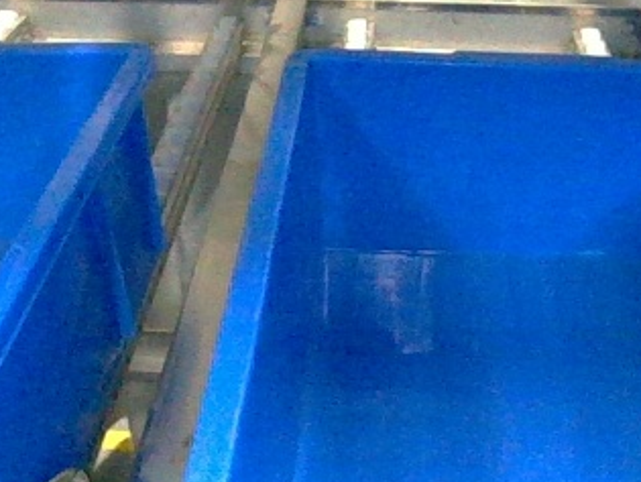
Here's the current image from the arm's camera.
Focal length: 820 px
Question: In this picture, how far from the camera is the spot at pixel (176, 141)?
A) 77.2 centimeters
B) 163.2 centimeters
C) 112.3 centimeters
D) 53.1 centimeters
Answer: A) 77.2 centimeters

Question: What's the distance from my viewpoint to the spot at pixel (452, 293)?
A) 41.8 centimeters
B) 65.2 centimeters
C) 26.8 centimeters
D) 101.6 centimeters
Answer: B) 65.2 centimeters

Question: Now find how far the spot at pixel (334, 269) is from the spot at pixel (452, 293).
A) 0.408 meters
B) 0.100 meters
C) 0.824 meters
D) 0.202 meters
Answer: B) 0.100 meters

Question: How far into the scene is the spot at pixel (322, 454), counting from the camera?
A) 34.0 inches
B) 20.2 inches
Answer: B) 20.2 inches

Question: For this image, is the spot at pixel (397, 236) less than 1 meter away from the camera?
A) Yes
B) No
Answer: A) Yes

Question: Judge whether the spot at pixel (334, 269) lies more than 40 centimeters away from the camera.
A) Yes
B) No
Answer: A) Yes

